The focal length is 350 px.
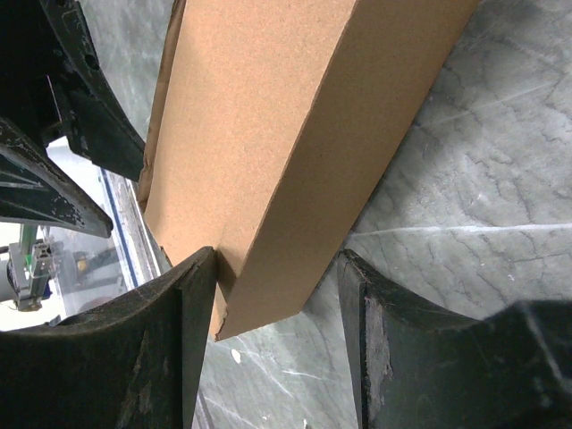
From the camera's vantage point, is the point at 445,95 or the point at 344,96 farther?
the point at 445,95

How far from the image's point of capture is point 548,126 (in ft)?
0.341

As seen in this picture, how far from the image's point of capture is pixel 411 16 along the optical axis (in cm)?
9.7

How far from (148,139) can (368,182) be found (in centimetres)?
11.5

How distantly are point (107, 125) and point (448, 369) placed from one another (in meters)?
0.212

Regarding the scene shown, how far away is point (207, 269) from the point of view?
0.416 feet

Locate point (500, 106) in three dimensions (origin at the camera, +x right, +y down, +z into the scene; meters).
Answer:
(0.067, -0.034, 0.112)

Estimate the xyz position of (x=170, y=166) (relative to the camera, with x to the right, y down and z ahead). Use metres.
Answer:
(-0.059, -0.022, 0.169)

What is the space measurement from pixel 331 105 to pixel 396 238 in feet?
0.225

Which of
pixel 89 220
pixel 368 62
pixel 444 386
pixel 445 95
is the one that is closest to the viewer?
pixel 444 386

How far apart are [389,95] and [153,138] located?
0.122 metres

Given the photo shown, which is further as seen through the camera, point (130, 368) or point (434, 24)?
point (434, 24)

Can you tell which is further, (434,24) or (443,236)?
(443,236)

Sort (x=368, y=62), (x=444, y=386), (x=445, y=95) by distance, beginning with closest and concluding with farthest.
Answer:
(x=444, y=386) < (x=368, y=62) < (x=445, y=95)

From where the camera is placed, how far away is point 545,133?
0.104 meters

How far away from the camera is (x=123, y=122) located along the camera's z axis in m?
0.202

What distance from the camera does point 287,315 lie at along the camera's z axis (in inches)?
6.94

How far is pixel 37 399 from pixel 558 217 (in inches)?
5.08

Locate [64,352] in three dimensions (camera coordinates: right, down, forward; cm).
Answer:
(-3.1, 1.9, 4.8)

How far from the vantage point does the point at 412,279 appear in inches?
5.56

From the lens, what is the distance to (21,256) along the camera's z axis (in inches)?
35.02

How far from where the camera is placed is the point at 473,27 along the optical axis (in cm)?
11.5

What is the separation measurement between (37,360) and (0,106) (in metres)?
0.197
